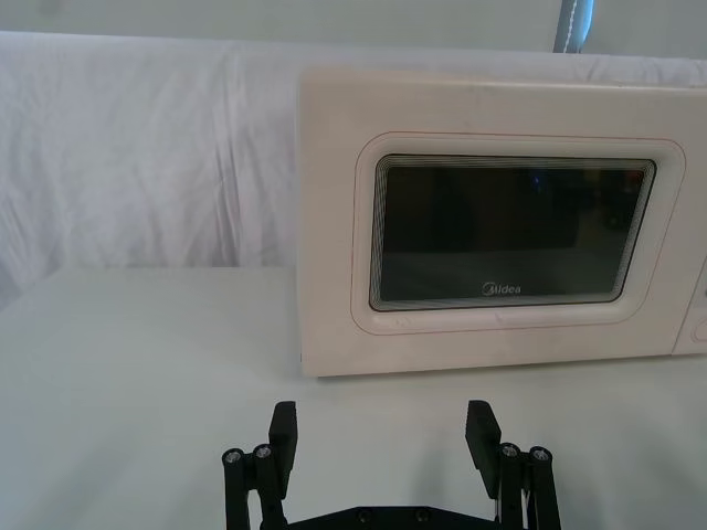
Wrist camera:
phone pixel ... Not in this picture.
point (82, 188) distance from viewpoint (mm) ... 640
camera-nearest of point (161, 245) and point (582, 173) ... point (582, 173)
